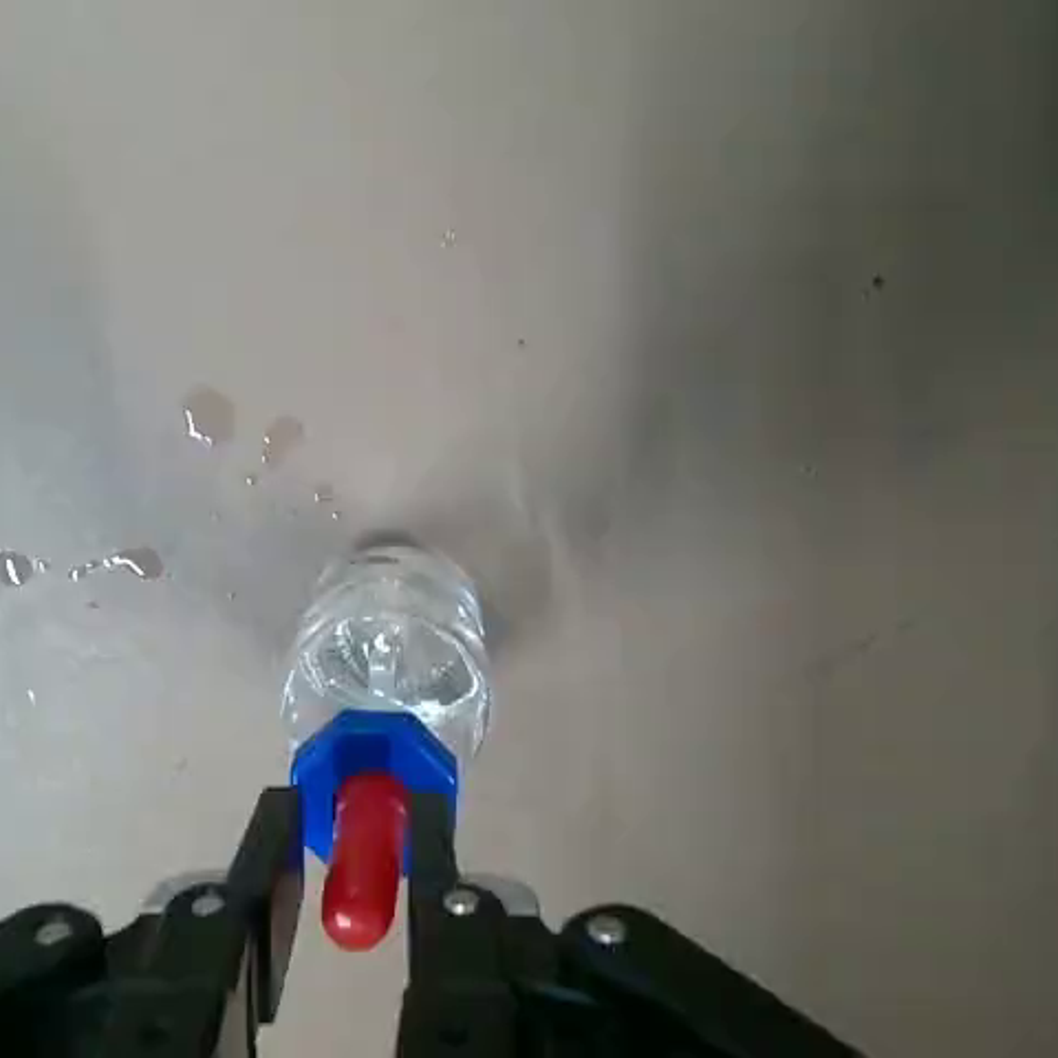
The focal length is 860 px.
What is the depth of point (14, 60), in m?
0.242
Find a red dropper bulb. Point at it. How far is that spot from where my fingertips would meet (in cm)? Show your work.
Where the fingertips would meet: at (359, 831), depth ~ 15.6 cm
Red dropper bulb: at (371, 803), depth ~ 16.1 cm
Ahead = object depth - fingertip depth = 16.1 - 15.6 = 0.5 cm
Right of the fingertips ~ 0.2 cm
Down from the fingertips ~ -0.3 cm
Distance = sqrt(ahead**2 + right**2 + down**2) = sqrt(0.5**2 + 0.2**2 + (-0.3)**2) = 0.6 cm
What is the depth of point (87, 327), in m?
0.260
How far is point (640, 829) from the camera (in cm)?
29.4
